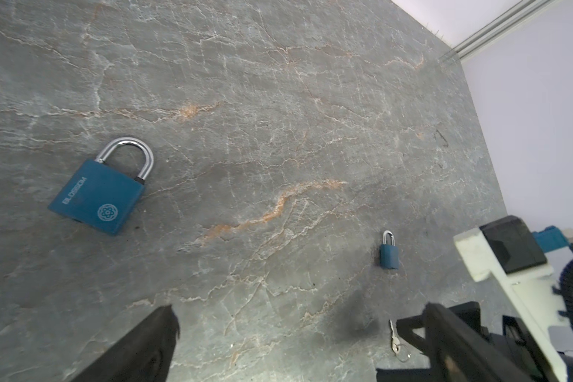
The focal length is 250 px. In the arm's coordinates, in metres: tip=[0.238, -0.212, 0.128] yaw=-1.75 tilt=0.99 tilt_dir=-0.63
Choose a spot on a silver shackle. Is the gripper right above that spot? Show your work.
Silver shackle: pixel (126, 140)
Going straight down, the gripper lands at: (203, 307)
Gap right in the image ≈ -0.071 m
Gap up in the image ≈ 0.104 m
Image right, in the arm's axes = (cos(yaw), sin(yaw)) = (cos(-1.75), sin(-1.75)) = (-0.178, -0.984)
Image up, in the arm's axes = (-sin(yaw), cos(yaw)) = (0.984, -0.178)
Move = gap right × image right + gap up × image up = -0.071 × (-0.178, -0.984) + 0.104 × (0.984, -0.178) = (0.115, 0.051) m
Target = tip + move = (0.238, -0.212) + (0.115, 0.051) = (0.353, -0.161) m
Distance to move = √(0.115² + 0.051²) = 0.126 m
Lined up (within 0.02 m)? 0.126 ≥ 0.02, so no
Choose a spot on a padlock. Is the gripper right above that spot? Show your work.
Padlock: pixel (99, 195)
Going straight down, the gripper lands at: (203, 307)
Gap right in the image ≈ -0.076 m
Gap up in the image ≈ 0.062 m
Image right, in the arm's axes = (cos(yaw), sin(yaw)) = (cos(-1.75), sin(-1.75)) = (-0.178, -0.984)
Image up, in the arm's axes = (-sin(yaw), cos(yaw)) = (0.984, -0.178)
Move = gap right × image right + gap up × image up = -0.076 × (-0.178, -0.984) + 0.062 × (0.984, -0.178) = (0.075, 0.064) m
Target = tip + move = (0.238, -0.212) + (0.075, 0.064) = (0.313, -0.148) m
Distance to move = √(0.075² + 0.064²) = 0.099 m
Lined up (within 0.02 m)? 0.099 ≥ 0.02, so no
